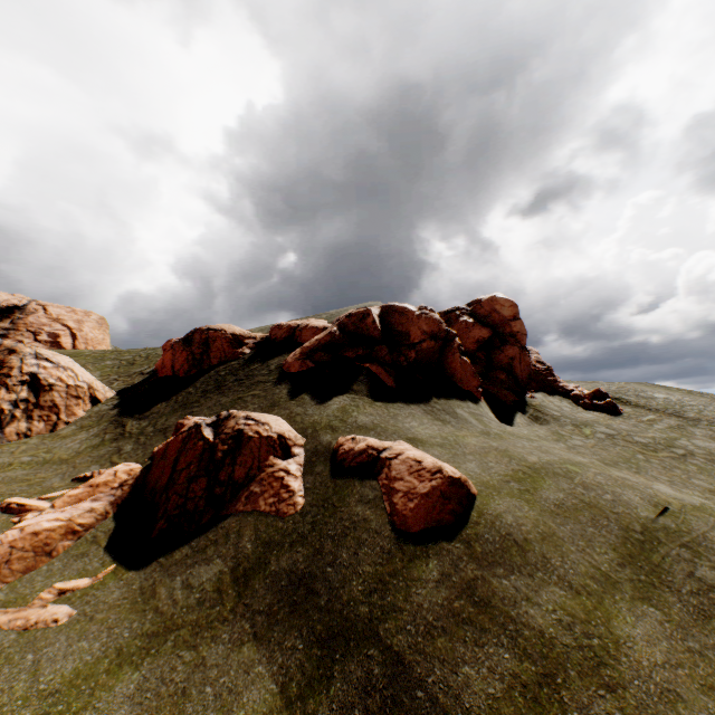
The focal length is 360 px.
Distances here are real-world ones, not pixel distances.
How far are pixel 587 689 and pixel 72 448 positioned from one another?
21.3m

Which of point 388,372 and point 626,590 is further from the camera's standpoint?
point 388,372

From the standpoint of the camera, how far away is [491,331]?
91.7 ft

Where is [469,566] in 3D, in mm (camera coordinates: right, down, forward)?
(2728, 5090, 8688)

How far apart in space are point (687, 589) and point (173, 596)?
43.1 feet

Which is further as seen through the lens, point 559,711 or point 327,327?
point 327,327

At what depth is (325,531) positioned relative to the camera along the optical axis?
10.2m

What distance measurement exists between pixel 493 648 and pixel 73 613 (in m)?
10.00

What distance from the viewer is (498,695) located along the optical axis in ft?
21.4

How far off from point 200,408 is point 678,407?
52995 millimetres

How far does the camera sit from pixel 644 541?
33.9ft

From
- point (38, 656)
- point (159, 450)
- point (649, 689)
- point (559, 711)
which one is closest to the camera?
point (559, 711)

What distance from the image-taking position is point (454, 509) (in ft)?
32.8

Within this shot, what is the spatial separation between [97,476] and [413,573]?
13.5 metres

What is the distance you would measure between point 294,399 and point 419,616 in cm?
1079

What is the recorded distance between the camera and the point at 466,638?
7395mm

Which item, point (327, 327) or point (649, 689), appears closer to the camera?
point (649, 689)

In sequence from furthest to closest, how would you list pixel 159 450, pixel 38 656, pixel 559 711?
pixel 159 450, pixel 38 656, pixel 559 711

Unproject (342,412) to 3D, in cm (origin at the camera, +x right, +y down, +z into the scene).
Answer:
(-65, 240, 1550)

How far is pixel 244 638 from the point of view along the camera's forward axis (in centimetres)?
813

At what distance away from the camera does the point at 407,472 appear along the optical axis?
11188 millimetres

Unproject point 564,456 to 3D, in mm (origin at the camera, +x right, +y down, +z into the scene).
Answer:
(9058, 4321, 15625)

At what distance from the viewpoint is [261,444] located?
13.1m
